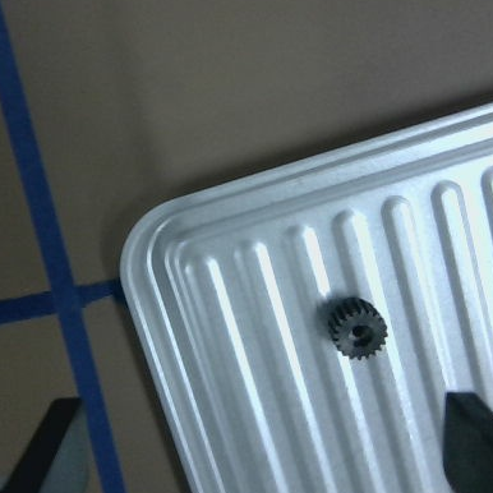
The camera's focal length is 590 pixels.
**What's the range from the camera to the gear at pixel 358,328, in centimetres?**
The gear at pixel 358,328 sits about 23.0 centimetres away.

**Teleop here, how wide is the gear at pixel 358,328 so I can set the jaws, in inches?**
I'd say 0.8 inches.

